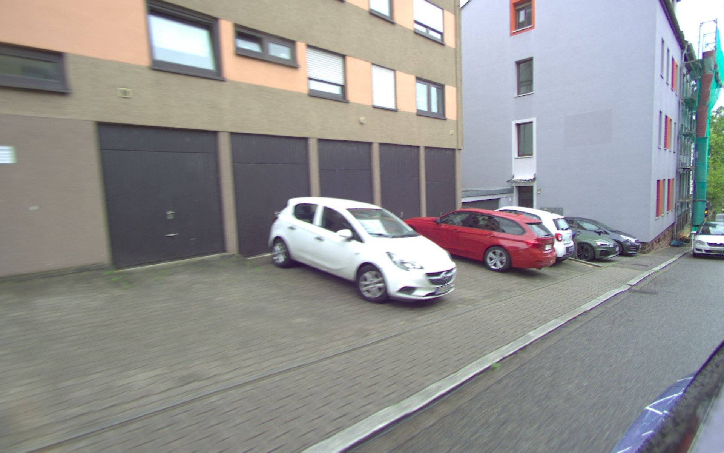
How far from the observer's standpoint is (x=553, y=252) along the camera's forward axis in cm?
946

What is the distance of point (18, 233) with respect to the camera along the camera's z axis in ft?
19.3

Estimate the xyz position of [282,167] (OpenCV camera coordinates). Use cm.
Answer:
(-188, -132, 938)

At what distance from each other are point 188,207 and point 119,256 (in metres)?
1.52

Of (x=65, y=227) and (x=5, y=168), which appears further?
(x=65, y=227)

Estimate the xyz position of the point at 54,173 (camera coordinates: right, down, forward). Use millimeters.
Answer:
(-5010, -771, 6203)

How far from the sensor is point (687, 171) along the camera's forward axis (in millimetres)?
27600

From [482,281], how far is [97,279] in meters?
7.15

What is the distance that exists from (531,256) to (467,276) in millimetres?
1904

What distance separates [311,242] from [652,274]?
393 inches

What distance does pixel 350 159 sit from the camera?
11.0 metres

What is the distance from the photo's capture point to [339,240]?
655 centimetres

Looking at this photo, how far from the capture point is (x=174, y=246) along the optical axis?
299 inches

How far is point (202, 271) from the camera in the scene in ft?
23.1

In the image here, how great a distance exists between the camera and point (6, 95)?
5.77 m

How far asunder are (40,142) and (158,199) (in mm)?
1967

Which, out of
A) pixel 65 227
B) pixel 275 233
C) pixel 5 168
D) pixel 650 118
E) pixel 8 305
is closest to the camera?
pixel 8 305

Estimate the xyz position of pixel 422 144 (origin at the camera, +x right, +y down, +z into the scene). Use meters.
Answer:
(2.34, -2.66, 13.40)

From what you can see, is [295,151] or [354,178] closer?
[295,151]

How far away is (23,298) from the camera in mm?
5081

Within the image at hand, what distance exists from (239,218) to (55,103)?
377cm

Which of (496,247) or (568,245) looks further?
(568,245)

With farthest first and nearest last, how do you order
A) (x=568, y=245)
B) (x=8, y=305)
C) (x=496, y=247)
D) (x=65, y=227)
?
1. (x=568, y=245)
2. (x=496, y=247)
3. (x=65, y=227)
4. (x=8, y=305)
